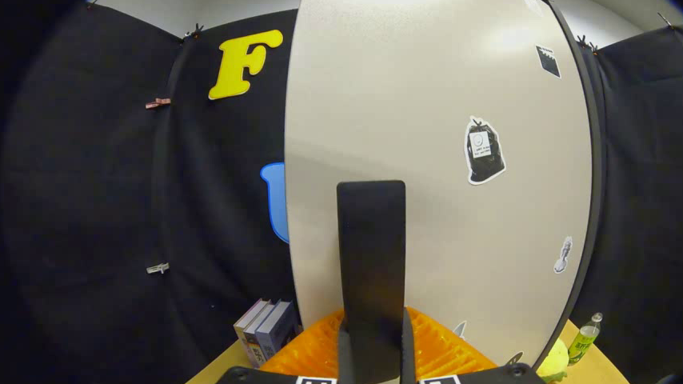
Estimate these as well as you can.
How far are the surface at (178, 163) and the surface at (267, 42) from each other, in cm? 57.2 cm
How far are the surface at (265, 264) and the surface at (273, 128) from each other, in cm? 47.4 cm
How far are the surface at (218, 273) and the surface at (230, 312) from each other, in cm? 16.9 cm
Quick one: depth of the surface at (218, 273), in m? 0.769 m
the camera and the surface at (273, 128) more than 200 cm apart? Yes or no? no
